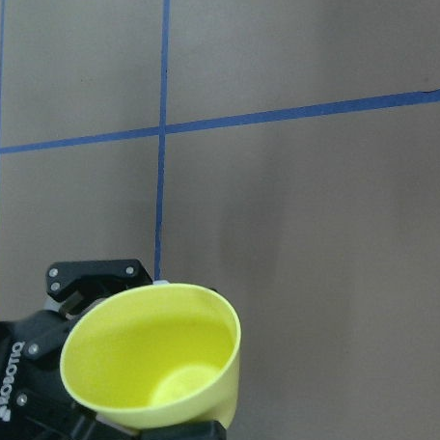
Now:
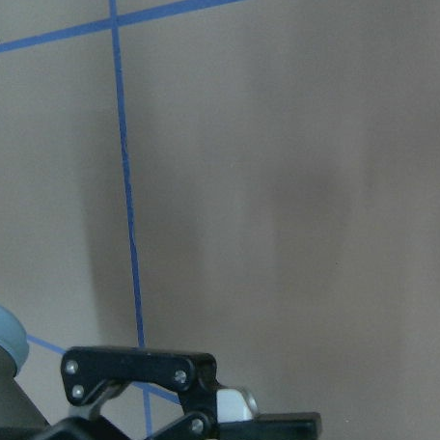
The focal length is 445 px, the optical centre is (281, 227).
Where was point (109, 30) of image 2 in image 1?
[157, 136]
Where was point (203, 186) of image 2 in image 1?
[227, 274]
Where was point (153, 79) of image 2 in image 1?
[191, 178]
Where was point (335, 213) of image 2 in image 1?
[347, 305]
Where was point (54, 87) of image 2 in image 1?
[101, 179]
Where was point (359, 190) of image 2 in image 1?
[369, 285]
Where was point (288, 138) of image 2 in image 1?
[306, 235]
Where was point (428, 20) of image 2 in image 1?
[429, 147]
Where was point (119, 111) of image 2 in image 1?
[157, 203]
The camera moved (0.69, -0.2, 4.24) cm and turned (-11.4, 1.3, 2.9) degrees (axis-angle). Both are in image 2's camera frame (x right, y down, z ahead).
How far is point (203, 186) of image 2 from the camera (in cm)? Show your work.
Match in image 1: (227, 274)
Lens distortion: small
Without the rotation = (227, 274) rotated by (11.4, -1.3, -2.9) degrees = (217, 188)
Parallax in x = 217 − 203 = 14 px
Pixels from centre = 217 − 281 = -64 px
Depth = (focal length × move right − pixels from centre × move ahead) / parallax = (445 × 0.69 − (-64) × 4.24) / 14 = (307.05 − (-271.36)) / 14 = 578.41 / 14 = 41.3 cm
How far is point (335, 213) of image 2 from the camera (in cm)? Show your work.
Match in image 1: (347, 305)
Lens distortion: small
Without the rotation = (347, 305) rotated by (11.4, -1.3, -2.9) degrees = (337, 212)
Parallax in x = 337 − 335 = 2 px, too small to triangulate
Estimated depth ≈ 34.7 cm
